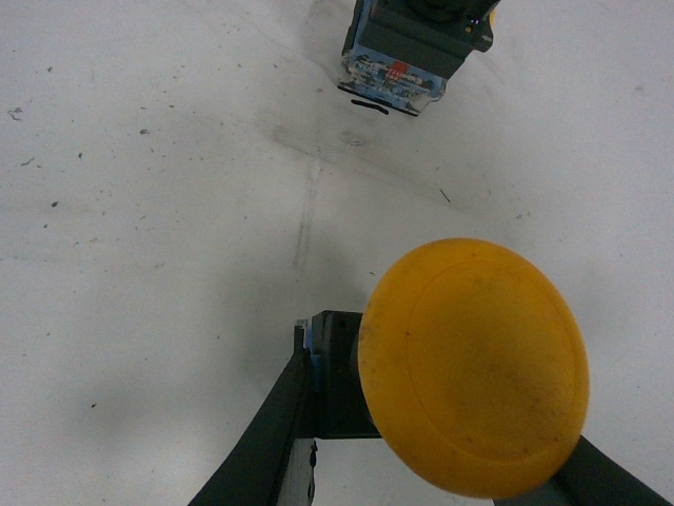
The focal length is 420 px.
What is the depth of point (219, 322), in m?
0.129
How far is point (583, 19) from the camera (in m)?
0.191
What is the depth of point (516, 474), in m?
0.061
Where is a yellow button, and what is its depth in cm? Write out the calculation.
Position in the image: (474, 363)
Edge pixels: (359, 368), (587, 368)
Size in the image = 587 − 359 = 228 px
True size ≈ 3.7 cm
Depth = focal length × true size / size in the image = 420 × 3.7 / 228 = 6.8 cm
